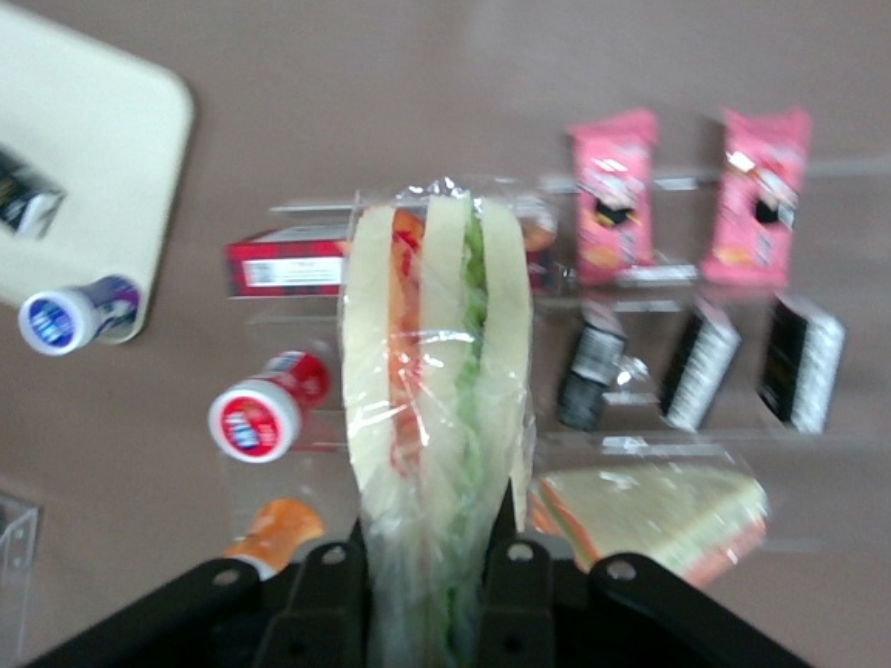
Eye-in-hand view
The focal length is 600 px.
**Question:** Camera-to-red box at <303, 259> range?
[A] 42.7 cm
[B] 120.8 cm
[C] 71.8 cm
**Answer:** [A]

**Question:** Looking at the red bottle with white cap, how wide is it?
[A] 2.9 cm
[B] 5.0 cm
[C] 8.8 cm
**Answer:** [B]

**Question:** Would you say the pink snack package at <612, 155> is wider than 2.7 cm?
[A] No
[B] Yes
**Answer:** [B]

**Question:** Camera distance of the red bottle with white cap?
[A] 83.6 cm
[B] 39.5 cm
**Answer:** [B]

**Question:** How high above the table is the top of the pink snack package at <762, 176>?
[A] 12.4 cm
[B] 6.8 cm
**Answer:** [B]

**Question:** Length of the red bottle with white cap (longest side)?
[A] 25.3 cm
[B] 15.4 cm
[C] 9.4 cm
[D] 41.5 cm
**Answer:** [C]

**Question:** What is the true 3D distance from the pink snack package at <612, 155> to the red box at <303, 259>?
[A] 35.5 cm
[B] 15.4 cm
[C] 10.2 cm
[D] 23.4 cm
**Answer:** [D]

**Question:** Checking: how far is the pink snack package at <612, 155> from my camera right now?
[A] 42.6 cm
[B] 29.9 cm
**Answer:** [A]

